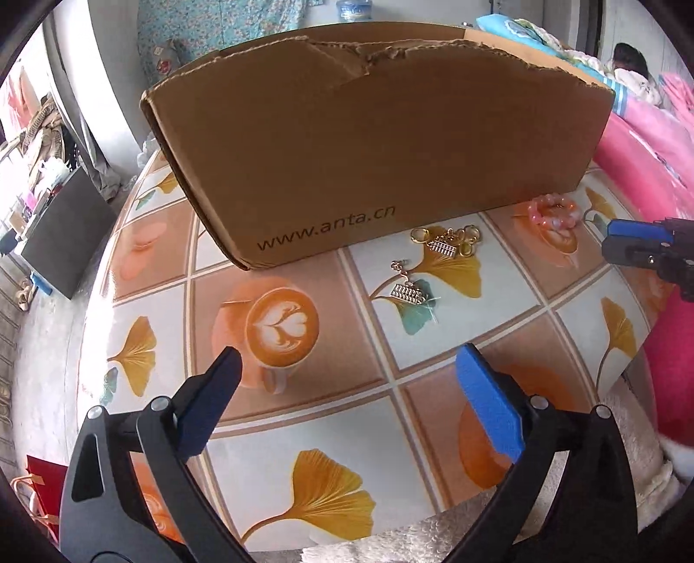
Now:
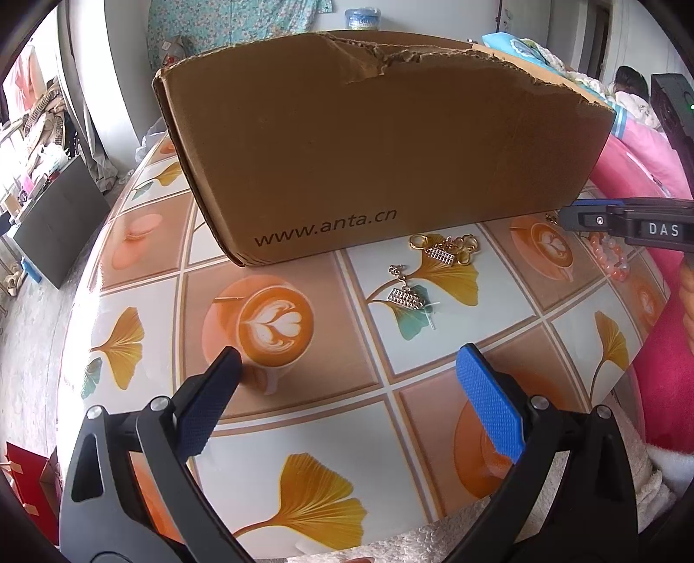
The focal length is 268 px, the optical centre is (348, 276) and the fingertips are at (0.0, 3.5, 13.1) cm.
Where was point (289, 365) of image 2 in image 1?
[297, 365]
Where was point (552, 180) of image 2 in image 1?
[554, 165]
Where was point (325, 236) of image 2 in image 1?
[325, 236]
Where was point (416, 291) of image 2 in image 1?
[418, 286]
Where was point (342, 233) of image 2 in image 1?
[343, 232]
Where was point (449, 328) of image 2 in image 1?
[452, 322]
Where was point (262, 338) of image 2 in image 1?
[269, 339]
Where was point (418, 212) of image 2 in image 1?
[417, 207]
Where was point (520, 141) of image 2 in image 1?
[517, 129]
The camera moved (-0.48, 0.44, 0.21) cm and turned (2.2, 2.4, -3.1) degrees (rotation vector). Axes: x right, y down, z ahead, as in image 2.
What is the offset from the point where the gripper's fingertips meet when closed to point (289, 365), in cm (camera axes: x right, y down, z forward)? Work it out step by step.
Same point in image 1: (297, 365)
Lens distortion: small
Corrected for the turn = (297, 365) rotated by (-2.2, -2.4, 3.1) degrees = (279, 374)
Shift in x = 279 - 289 = -10 px
Pixels from centre = 279 - 348 = -69 px
Depth = (focal length × move right - pixels from centre × move ahead) / shift = (268 × (-0.48) - (-69) × 0.21) / (-10) = (-128.64 - (-14.49)) / (-10) = -114.15 / (-10) = 11.4 cm
Right of the camera ≈ -2.7 cm
Down from the camera ≈ 4.0 cm
Offset = (right, down, depth) - fingertips = (-2.7, 4.0, 11.4) - (0.0, 3.5, 13.1) = (-2.7, 0.5, -1.7) cm
Between the fingers? maybe
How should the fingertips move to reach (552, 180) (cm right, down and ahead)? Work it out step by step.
Same point in image 1: (554, 165)
Lens distortion: too large to triangulate
Estimated depth ≈ 16.4 cm
Right of the camera ≈ 17.0 cm
Down from the camera ≈ -8.0 cm
Offset = (right, down, depth) - fingertips = (17.0, -8.0, 16.4) - (0.0, 3.5, 13.1) = (17.0, -11.5, 3.3) cm
Between the fingers? no
